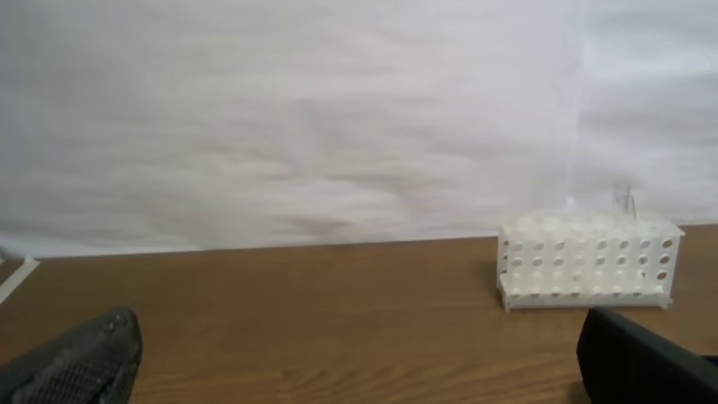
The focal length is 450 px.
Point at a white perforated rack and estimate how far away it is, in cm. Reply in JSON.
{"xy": [580, 259], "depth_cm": 48.5}
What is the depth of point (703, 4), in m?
0.58
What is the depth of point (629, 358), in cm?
7.7
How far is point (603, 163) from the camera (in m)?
0.65
